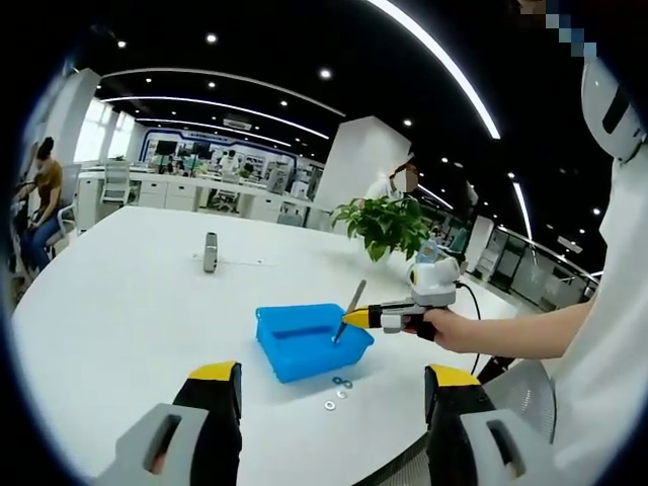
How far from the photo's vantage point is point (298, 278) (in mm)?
594

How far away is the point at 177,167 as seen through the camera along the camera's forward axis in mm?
4105

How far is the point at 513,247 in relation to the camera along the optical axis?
13.101 ft

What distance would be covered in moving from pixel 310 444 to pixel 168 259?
520 millimetres

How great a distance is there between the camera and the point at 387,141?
2.919 metres

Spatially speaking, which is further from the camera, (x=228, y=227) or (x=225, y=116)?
(x=225, y=116)

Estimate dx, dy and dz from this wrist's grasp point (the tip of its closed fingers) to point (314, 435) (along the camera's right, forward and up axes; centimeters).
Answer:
(-2.9, 7.4, -14.6)

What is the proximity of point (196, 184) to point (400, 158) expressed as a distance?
3.043 m

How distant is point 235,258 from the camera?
573mm

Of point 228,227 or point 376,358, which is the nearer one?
point 376,358

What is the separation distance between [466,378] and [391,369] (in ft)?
0.976

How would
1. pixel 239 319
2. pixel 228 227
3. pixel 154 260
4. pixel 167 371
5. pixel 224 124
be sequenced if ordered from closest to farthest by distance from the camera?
pixel 167 371, pixel 239 319, pixel 154 260, pixel 228 227, pixel 224 124

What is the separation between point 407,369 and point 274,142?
617.8 centimetres

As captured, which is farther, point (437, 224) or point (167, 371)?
point (437, 224)

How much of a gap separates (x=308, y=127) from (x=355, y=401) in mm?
5436

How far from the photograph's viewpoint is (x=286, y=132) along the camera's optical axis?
496.2 centimetres

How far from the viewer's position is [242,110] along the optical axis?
3710 millimetres

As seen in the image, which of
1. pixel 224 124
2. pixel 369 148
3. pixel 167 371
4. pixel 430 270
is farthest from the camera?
pixel 224 124

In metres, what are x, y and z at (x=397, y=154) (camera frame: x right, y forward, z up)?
(0.996, 3.079, 1.760)

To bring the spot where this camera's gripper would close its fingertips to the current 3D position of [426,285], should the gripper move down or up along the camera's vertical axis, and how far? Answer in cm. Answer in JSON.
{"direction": "up", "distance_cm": 2.5}

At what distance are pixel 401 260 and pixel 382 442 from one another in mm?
1147

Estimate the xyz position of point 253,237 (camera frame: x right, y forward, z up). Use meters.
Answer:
(-0.333, 0.810, 0.099)

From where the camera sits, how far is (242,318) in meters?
0.354

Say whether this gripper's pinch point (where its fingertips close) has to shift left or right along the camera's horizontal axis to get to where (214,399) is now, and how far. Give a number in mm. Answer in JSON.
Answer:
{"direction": "left", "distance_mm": 52}

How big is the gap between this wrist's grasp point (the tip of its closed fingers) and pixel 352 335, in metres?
0.264

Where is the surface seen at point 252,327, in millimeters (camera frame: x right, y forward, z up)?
(-147, 343, -115)

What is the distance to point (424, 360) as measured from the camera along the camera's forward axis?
15.45 inches
